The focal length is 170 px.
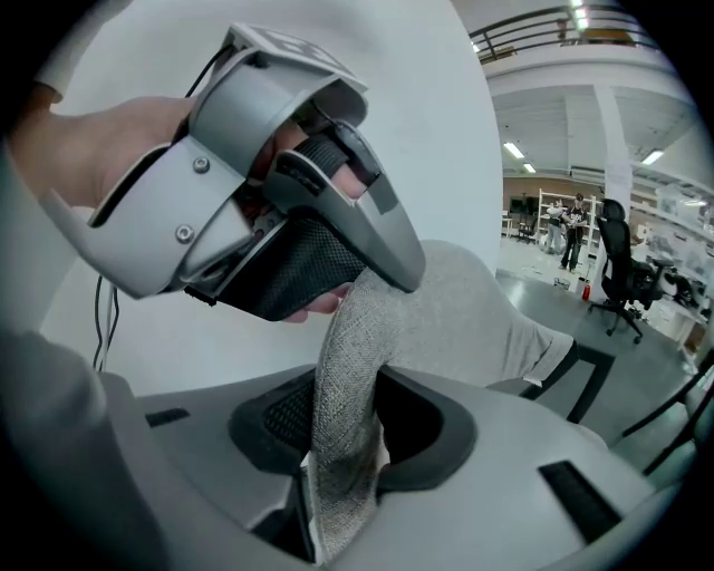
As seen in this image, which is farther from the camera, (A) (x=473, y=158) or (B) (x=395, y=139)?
(A) (x=473, y=158)

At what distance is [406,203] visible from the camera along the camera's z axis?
290 millimetres

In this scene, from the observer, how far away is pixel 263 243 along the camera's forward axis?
9.6 cm

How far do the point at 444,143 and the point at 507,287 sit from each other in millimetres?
2143

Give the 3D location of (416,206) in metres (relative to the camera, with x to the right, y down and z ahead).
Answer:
(0.117, -0.152, 0.305)

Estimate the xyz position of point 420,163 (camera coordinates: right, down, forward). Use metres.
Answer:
(0.123, -0.237, 0.279)

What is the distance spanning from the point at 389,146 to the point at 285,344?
0.38m

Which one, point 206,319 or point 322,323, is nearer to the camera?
point 206,319

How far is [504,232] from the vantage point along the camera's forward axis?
4966mm

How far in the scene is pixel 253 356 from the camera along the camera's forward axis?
0.24 metres

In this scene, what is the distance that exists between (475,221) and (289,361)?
608 millimetres

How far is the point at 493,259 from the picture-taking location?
1.926 feet

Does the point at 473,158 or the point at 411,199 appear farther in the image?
the point at 473,158

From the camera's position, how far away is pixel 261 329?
9.15 inches

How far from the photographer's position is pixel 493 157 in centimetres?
42.3

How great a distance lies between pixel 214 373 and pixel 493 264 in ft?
3.06

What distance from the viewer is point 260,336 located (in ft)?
0.77
